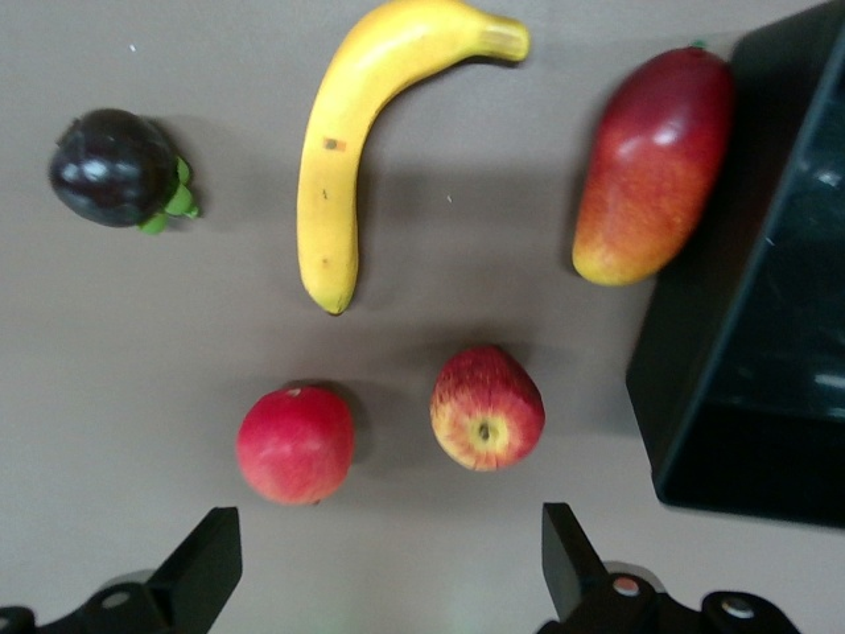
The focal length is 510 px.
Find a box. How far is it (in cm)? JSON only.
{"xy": [766, 304], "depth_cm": 32.0}
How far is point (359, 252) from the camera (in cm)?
32.2
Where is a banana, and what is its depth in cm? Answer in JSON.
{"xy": [347, 145], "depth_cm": 26.0}
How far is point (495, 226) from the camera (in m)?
0.31
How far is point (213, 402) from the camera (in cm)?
38.1
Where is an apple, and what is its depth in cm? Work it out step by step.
Pixel: (485, 407)
Edge pixels: (448, 362), (520, 459)
Apparent span = sqrt((520 - 448)^2 + (459 - 362)^2) = 121 px
Real span: about 7.4 cm
Distance from the camera = focal length * real span / apparent span = 510 * 7.4 / 121 = 31.2 cm
